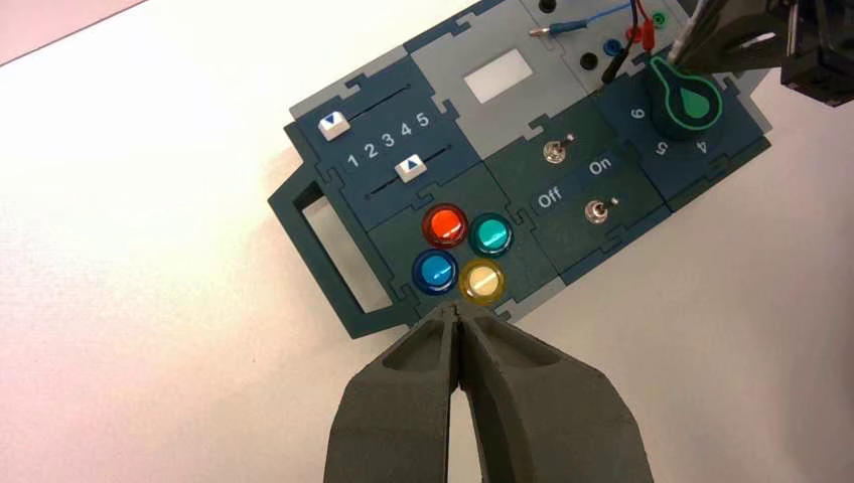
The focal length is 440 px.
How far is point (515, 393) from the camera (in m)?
0.079
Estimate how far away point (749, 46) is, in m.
0.263
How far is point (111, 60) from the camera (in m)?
0.404
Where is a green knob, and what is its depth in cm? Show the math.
Pixel: (686, 96)
Endpoints: (685, 74), (685, 139)
Apparent size = 139 - 74 = 65 px
Physical size ~ 4.7 cm
Depth = focal length * physical size / apparent size = 440 * 4.7 / 65 = 31.8 cm
